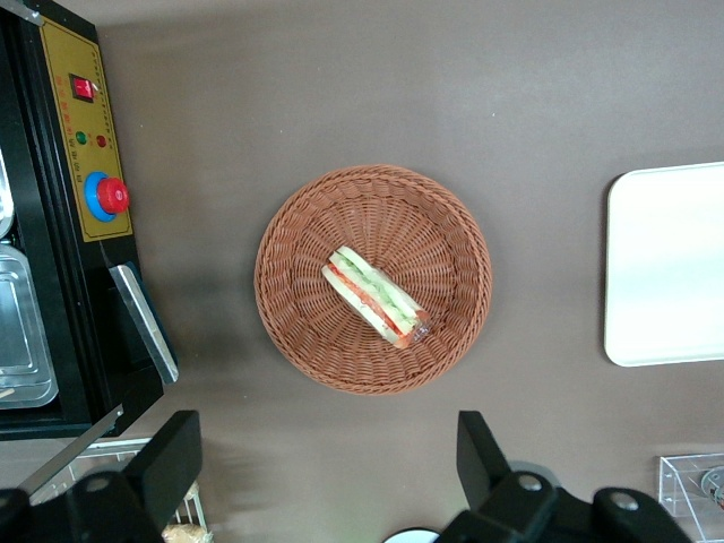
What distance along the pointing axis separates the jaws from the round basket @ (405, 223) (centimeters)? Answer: The fingertips would draw even with the round basket @ (405, 223) after a forward move of 41.2 centimeters.
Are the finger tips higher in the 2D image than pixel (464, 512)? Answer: Yes.
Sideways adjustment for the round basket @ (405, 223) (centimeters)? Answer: For the fingers to line up with the round basket @ (405, 223), the hand should shift 6.6 centimeters right.
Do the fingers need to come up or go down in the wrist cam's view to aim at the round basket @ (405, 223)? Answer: In my own camera frame, to point at the round basket @ (405, 223) I have to go up.
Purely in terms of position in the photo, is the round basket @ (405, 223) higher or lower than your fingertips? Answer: In the photo, the round basket @ (405, 223) appears higher than the fingertips.
